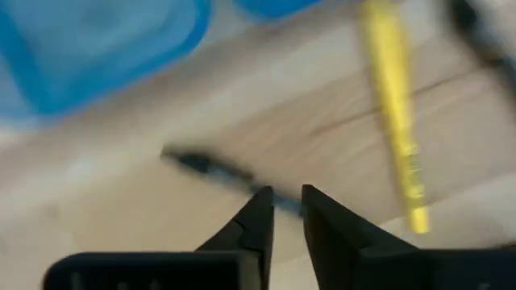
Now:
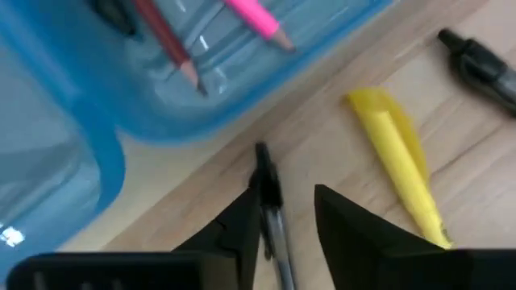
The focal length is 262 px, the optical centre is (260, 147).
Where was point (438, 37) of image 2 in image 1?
out of view
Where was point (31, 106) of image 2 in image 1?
out of view
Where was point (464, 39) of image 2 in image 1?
out of view
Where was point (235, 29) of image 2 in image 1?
out of view
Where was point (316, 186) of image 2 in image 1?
on the gripper
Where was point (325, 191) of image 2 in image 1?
on the gripper
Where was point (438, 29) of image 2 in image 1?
out of view
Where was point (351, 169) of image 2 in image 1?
[348, 71]
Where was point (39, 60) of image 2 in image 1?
out of view
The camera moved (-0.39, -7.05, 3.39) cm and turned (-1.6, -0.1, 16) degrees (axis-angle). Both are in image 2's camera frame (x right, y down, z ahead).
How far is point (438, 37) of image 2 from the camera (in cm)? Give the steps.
In image 1: out of view, so can't triangulate
Depth ≈ 10.6 cm
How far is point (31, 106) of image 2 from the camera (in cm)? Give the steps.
In image 1: out of view, so can't triangulate
Depth ≈ 10.6 cm
